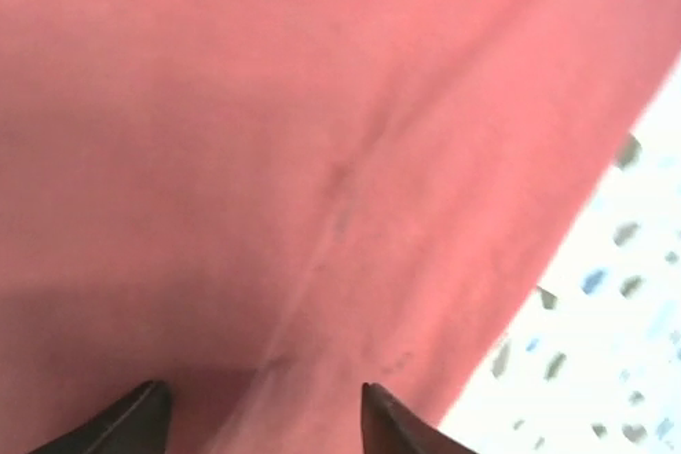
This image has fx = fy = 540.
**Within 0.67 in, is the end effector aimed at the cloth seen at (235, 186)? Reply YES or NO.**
NO

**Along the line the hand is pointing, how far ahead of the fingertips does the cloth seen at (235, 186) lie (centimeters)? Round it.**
4 cm

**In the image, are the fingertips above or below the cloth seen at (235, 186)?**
below

